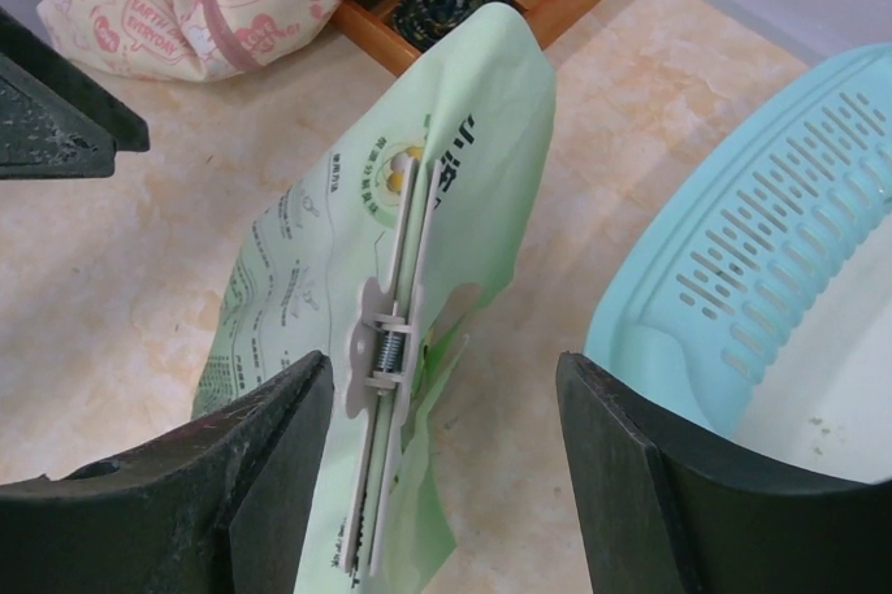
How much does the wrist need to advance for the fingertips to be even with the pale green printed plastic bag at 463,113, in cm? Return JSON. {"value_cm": 11.6}
